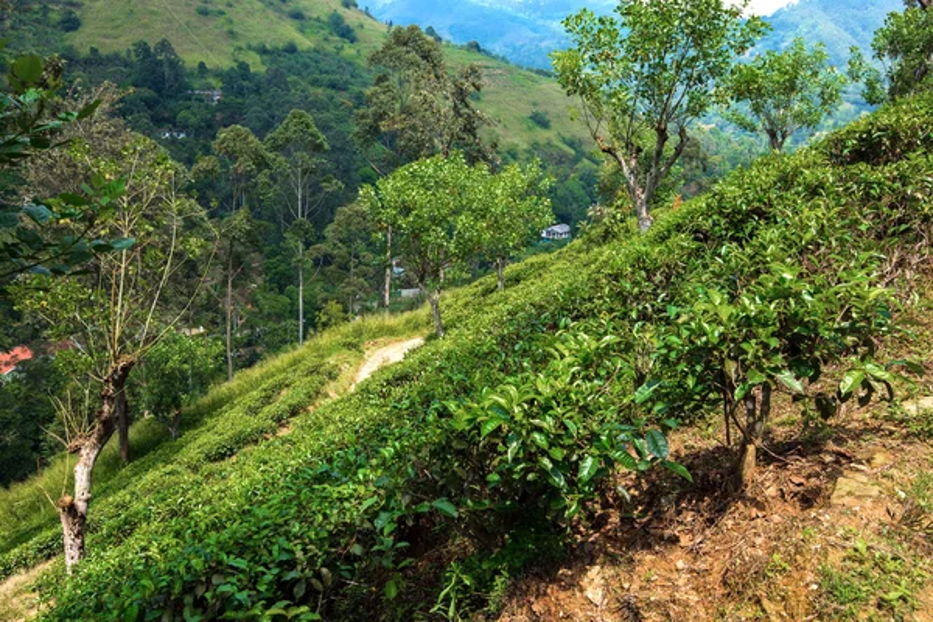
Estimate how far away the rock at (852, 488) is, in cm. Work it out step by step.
Endpoints: (833, 489), (881, 489)
Actual size ≈ 31.2 cm
Size in the image = 881 - 833 = 48 px
Focal length ≈ 540 px
Distance = focal length * actual size / size in the image = 540 * 31.2 / 48 = 351.0 cm
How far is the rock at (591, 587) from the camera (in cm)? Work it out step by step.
Endpoints: (592, 566), (599, 608)
Actual size ≈ 27.6 cm
Size in the image = sqrt((599 - 592)^2 + (608 - 566)^2) = 43 px
Distance = focal length * actual size / size in the image = 540 * 27.6 / 43 = 346.6 cm
